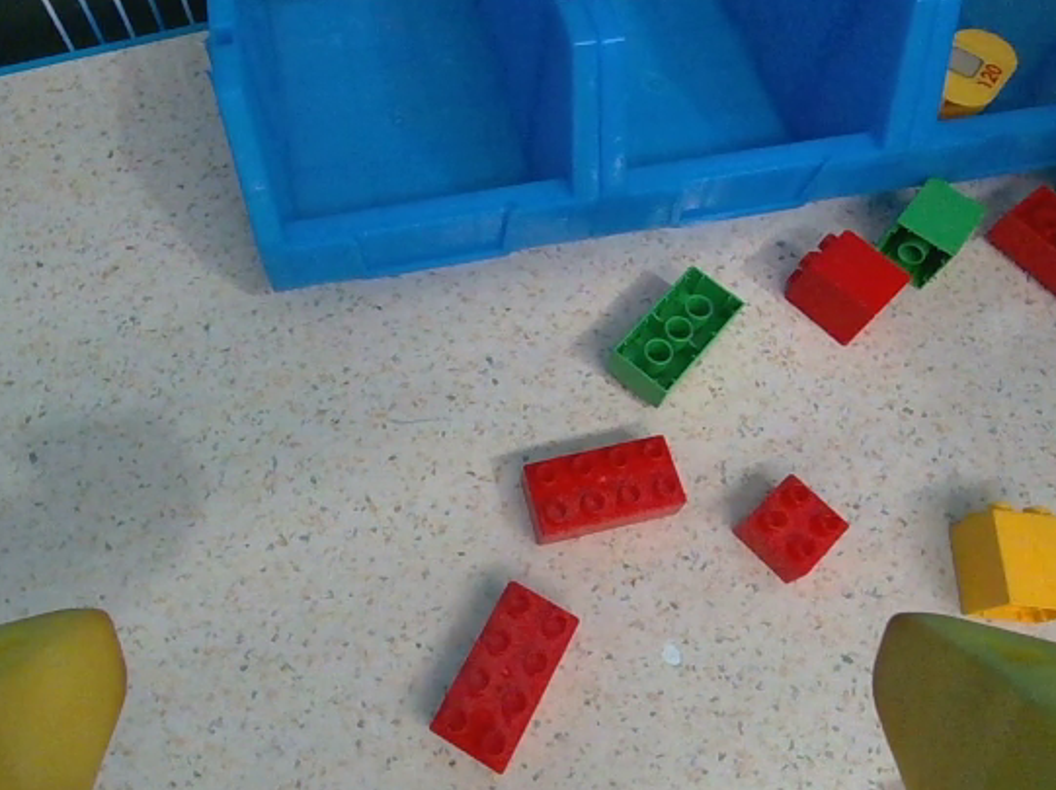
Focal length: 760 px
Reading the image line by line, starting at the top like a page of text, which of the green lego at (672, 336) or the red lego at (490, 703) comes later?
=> the red lego
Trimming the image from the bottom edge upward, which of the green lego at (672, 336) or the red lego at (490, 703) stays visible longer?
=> the green lego
